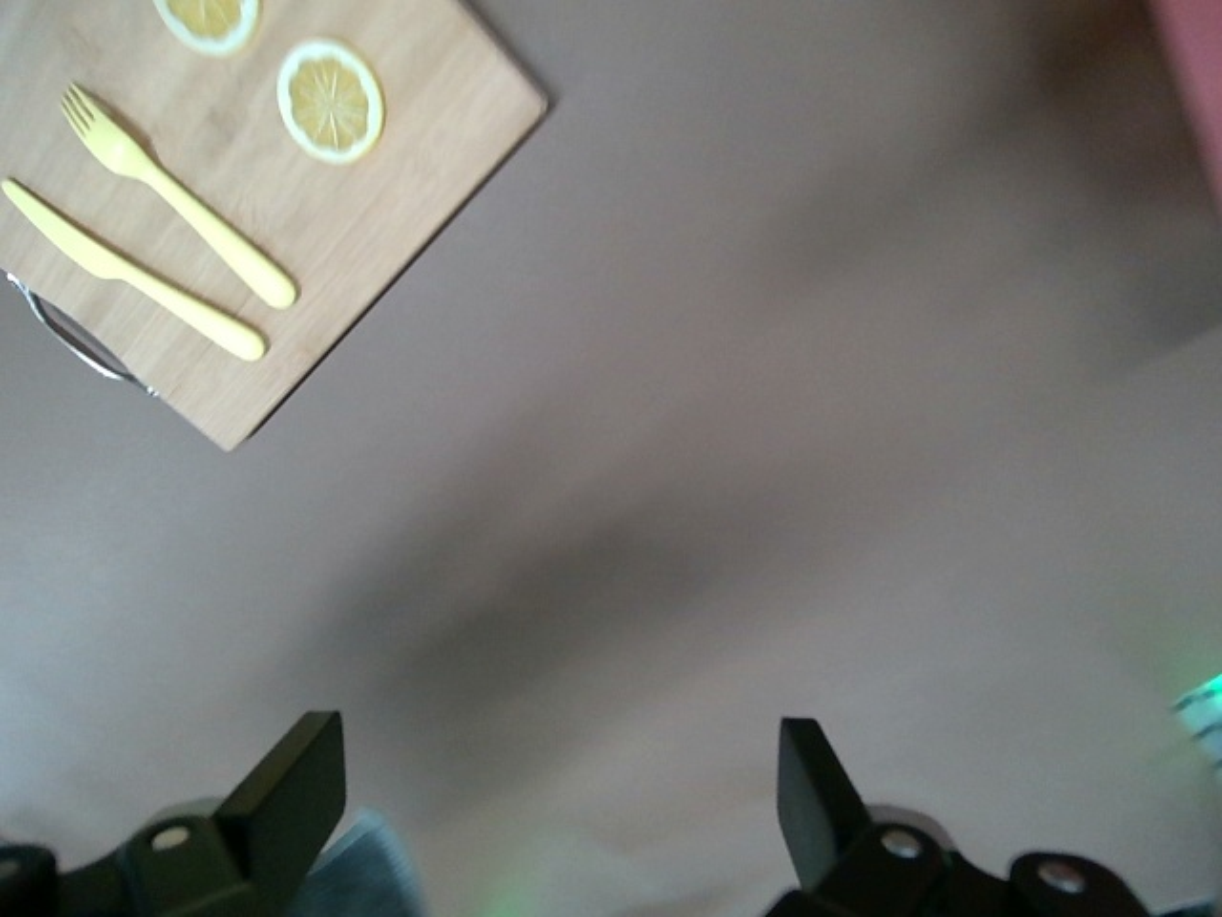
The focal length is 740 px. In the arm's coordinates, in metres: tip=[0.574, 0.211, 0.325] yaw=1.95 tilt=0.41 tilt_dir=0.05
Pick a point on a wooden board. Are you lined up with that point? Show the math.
Wooden board: pixel (346, 228)
Where the gripper would land: (665, 298)
Gap right in the image: about -0.191 m
Gap up in the image: about 0.042 m
Image right, in the arm's axes = (cos(yaw), sin(yaw)) = (cos(1.95), sin(1.95)) = (-0.370, 0.929)
Image up, in the arm's axes = (-sin(yaw), cos(yaw)) = (-0.929, -0.370)
Move = gap right * image right + gap up * image up = -0.191 * (-0.370, 0.929) + 0.042 * (-0.929, -0.370) = (0.032, -0.193) m
Goal = tip + move = (0.574, 0.211) + (0.032, -0.193) = (0.606, 0.018) m
Distance to move = sqrt(0.032^2 + (-0.193)^2) = 0.196 m
Lined up (within 0.02 m)? 0.196 >= 0.02, so no
